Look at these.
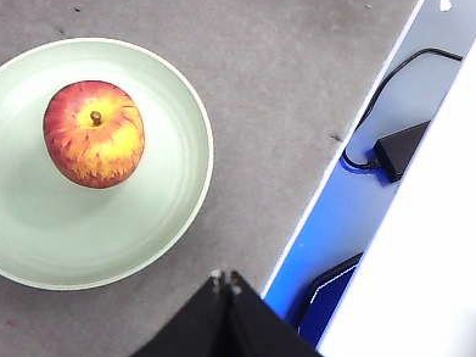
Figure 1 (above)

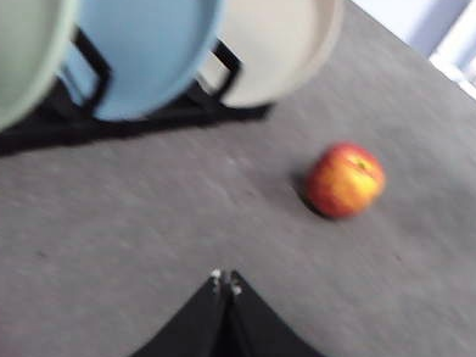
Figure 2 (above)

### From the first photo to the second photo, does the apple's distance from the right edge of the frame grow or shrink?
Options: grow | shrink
shrink

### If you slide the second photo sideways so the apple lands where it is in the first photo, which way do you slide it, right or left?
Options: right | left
left

